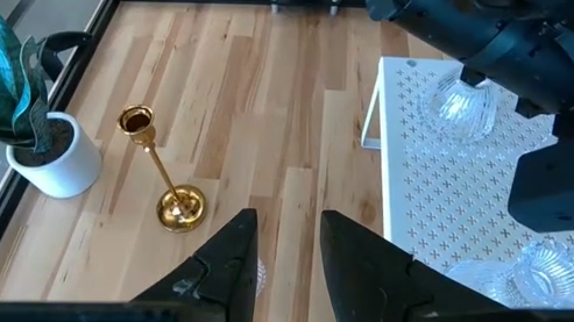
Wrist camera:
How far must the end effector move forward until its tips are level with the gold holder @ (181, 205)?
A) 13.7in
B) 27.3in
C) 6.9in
A
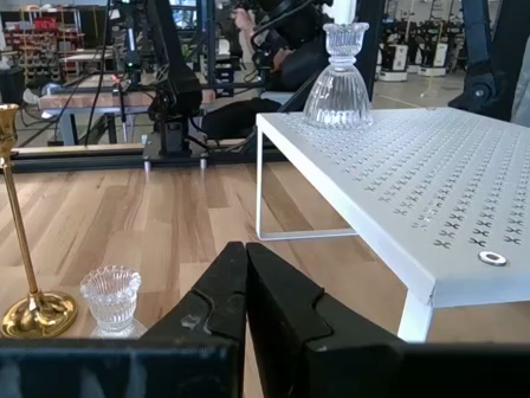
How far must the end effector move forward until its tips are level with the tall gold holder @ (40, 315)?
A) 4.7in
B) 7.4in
B
